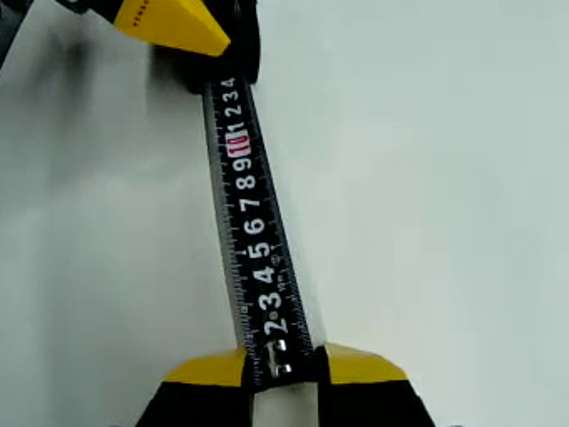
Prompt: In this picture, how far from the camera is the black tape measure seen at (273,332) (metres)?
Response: 0.114 m.

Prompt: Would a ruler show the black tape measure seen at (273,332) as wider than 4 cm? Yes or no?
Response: No.

